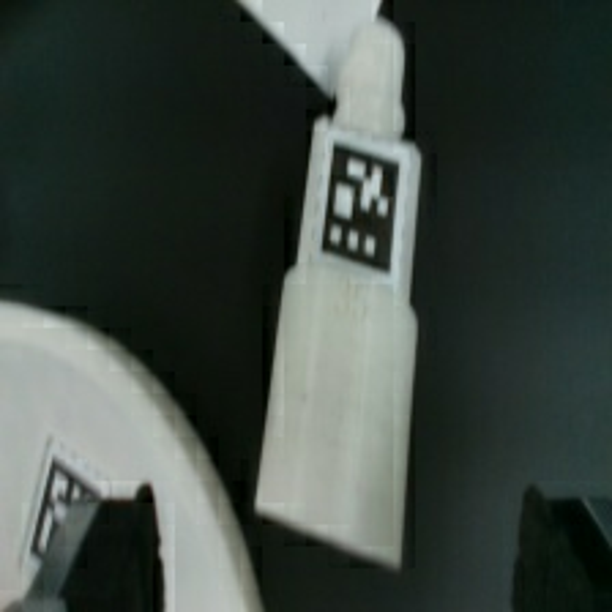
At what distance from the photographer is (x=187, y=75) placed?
166 mm

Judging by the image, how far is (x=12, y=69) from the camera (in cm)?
17.0

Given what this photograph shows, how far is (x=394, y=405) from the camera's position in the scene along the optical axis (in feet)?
0.376

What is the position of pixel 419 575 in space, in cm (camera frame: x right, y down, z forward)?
(3.8, 5.3, 14.9)

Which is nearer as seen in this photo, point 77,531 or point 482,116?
point 77,531

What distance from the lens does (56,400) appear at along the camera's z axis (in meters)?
0.158

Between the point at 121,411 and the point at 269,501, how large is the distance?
0.069m

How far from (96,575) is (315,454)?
0.179 feet

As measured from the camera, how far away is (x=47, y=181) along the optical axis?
166 mm

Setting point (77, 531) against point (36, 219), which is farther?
point (36, 219)

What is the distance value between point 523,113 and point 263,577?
5.24 inches

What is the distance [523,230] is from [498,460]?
47 millimetres

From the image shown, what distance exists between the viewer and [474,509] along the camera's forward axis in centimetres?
15.0

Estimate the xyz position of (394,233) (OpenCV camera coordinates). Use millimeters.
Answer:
(24, -11, 122)

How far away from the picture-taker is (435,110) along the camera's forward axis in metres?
0.161

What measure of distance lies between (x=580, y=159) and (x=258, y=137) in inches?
4.66

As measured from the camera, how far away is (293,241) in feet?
0.525

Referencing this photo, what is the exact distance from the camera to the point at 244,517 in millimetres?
153

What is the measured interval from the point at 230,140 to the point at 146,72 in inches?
1.45

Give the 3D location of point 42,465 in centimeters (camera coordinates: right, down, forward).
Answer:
(-9.7, 3.3, 15.6)

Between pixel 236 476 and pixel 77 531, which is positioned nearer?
pixel 77 531
